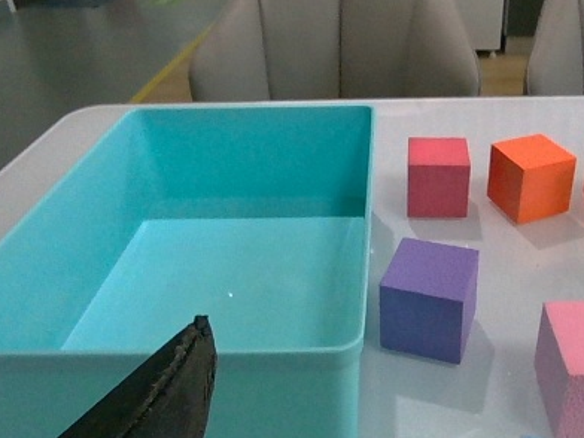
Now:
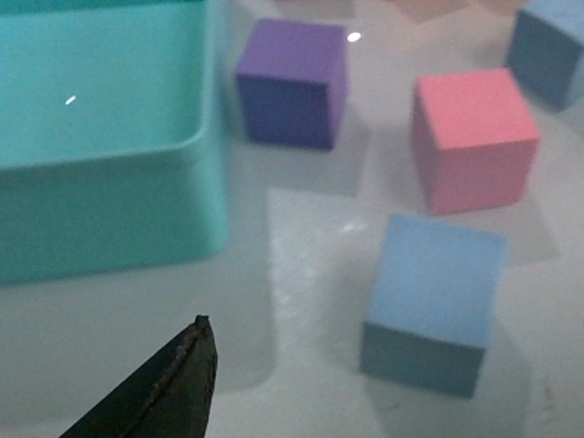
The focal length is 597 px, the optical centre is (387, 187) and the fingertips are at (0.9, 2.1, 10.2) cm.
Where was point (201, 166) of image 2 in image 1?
[349, 370]
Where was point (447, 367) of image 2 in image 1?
out of view
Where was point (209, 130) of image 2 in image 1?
[362, 337]
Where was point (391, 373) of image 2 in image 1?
out of view
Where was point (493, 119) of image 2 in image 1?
out of view
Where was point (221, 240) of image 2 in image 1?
out of view
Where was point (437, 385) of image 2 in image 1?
out of view
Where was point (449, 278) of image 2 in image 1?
out of view
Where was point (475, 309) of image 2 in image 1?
out of view
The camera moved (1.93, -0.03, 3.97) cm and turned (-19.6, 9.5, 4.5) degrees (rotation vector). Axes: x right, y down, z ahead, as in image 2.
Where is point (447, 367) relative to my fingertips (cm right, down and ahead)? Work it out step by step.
In image 1: out of view, so can't triangulate
Depth ≈ 27.1 cm
Right of the camera = (x - centre x) · depth / focal length = (447 - 387) · 27.1 / 597 = 2.7 cm
Down from the camera = (y - centre y) · depth / focal length = (367 - 187) · 27.1 / 597 = 8.2 cm
Offset = (right, down, depth) - fingertips = (2.7, 8.2, 27.1) - (0.9, 2.1, 10.2) = (1.8, 6.1, 16.9) cm
Between the fingers? no
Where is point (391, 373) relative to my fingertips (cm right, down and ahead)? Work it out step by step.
In image 1: out of view, so can't triangulate
Depth ≈ 29.2 cm
Right of the camera = (x - centre x) · depth / focal length = (391 - 387) · 29.2 / 597 = 0.2 cm
Down from the camera = (y - centre y) · depth / focal length = (373 - 187) · 29.2 / 597 = 9.1 cm
Offset = (right, down, depth) - fingertips = (0.2, 9.1, 29.2) - (0.9, 2.1, 10.2) = (-0.7, 7.0, 19.0) cm
Between the fingers? no
